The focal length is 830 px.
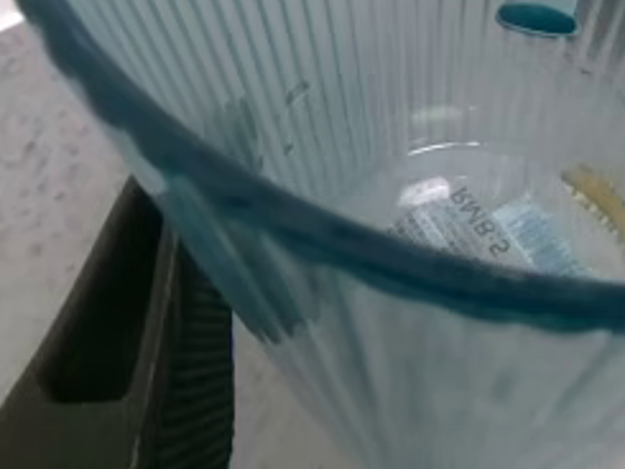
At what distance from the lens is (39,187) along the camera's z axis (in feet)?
0.974

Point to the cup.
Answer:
(603, 39)

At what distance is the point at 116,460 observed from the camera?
0.248 feet

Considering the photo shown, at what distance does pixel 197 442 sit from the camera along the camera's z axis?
91 millimetres

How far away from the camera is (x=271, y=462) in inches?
9.57

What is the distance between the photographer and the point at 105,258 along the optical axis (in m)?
0.094

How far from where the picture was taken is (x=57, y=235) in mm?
287

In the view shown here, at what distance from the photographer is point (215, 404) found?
0.320ft
